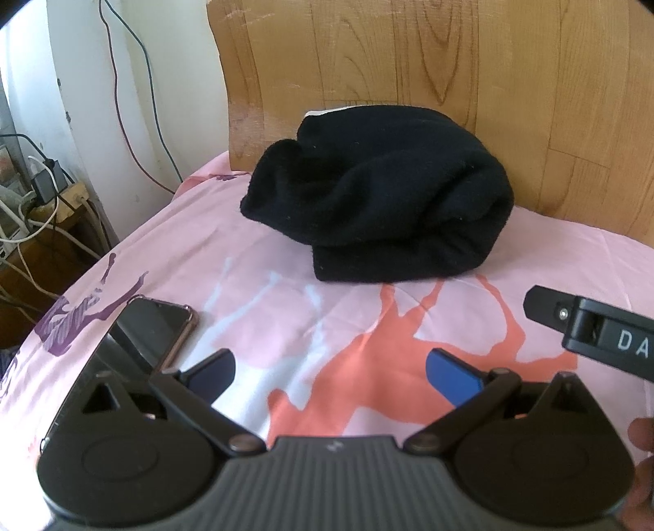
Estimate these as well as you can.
Operator: Does point (310, 248) fall at a range of less than 0.2 metres from the camera? Return a boolean.
Robot: False
Operator: Which of point (108, 309) or point (254, 228) is the shorter distance from the camera?
Robot: Point (108, 309).
Operator: Is it more than 0.3 metres from the camera to point (517, 315)? Return a boolean.
Robot: False
